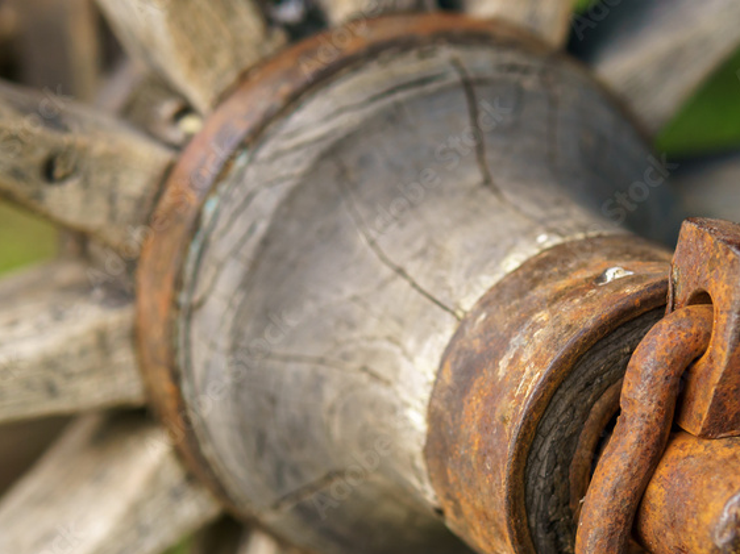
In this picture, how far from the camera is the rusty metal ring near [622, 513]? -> 0.468 m
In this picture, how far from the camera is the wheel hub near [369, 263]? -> 0.602 m
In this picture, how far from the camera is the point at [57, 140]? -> 0.590 m
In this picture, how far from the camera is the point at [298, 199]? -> 0.596 m
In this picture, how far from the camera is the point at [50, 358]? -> 0.618 m
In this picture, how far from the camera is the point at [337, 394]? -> 0.609 m
